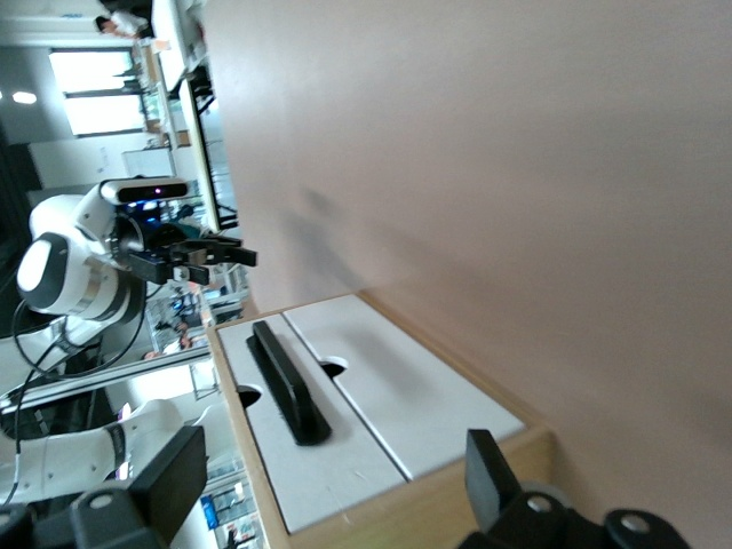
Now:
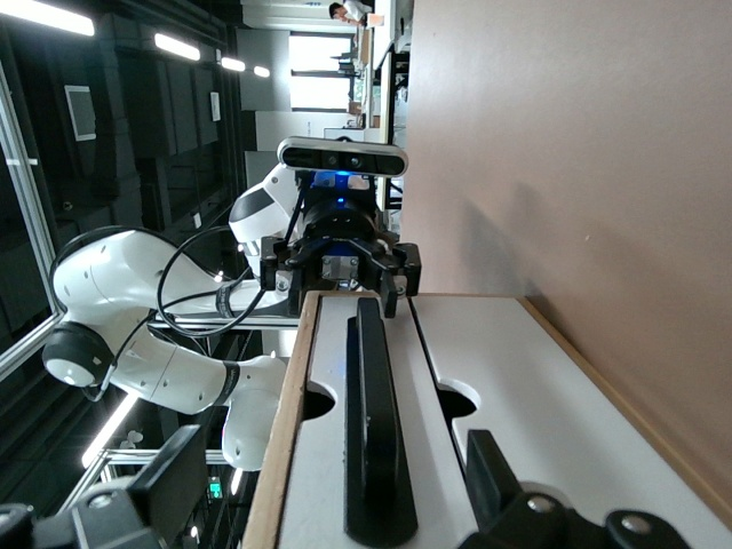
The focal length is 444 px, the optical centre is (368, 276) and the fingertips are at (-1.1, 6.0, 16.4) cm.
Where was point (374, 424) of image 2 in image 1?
[296, 387]
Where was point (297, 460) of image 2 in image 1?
[254, 426]
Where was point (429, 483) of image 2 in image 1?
[331, 411]
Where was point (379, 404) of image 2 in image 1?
[294, 377]
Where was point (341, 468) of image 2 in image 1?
[281, 421]
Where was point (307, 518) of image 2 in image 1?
[273, 448]
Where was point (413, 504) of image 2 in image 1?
[326, 422]
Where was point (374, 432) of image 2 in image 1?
[297, 391]
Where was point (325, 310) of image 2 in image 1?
[225, 338]
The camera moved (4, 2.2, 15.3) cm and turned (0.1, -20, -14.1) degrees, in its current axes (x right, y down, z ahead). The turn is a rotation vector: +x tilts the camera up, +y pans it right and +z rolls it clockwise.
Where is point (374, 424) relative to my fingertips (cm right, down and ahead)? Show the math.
Match in image 1: (296, 387)
Lens distortion: small
Corrected for the turn = (296, 387) rotated by (-0.1, 20, 14.1) degrees = (426, 386)
Shift in x = 426 - 374 = 52 px
Pixels from centre = 426 - 368 = 58 px
Depth = (focal length × move right - pixels from centre × move ahead) / shift = (444 × 4 - 58 × 15.3) / 52 = (1776 - 887.4) / 52 = 888.6 / 52 = 17.1 cm
Right of the camera = (x - centre x) × depth / focal length = (374 - 368) × 17.1 / 444 = 0.2 cm
Down from the camera = (y - centre y) × depth / focal length = (424 - 276) × 17.1 / 444 = 5.7 cm
Offset = (right, down, depth) - fingertips = (0.2, 5.7, 17.1) - (-1.1, 6.0, 16.4) = (1.3, -0.3, 0.7) cm
Between the fingers? maybe
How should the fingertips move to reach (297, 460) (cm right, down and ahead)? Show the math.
Match in image 1: (254, 426)
Lens distortion: small
Corrected for the turn = (254, 426) rotated by (-0.1, 20, 14.1) degrees = (378, 408)
Shift in x = 378 - 297 = 81 px
Pixels from centre = 378 - 368 = 10 px
Depth = (focal length × move right - pixels from centre × move ahead) / shift = (444 × 4 - 10 × 15.3) / 81 = (1776 - 153) / 81 = 1623 / 81 = 20.0 cm
Right of the camera = (x - centre x) × depth / focal length = (297 - 368) × 20.0 / 444 = -3.2 cm
Down from the camera = (y - centre y) × depth / focal length = (460 - 276) × 20.0 / 444 = 8.3 cm
Offset = (right, down, depth) - fingertips = (-3.2, 8.3, 20.0) - (-1.1, 6.0, 16.4) = (-2.1, 2.3, 3.6) cm
Between the fingers? no
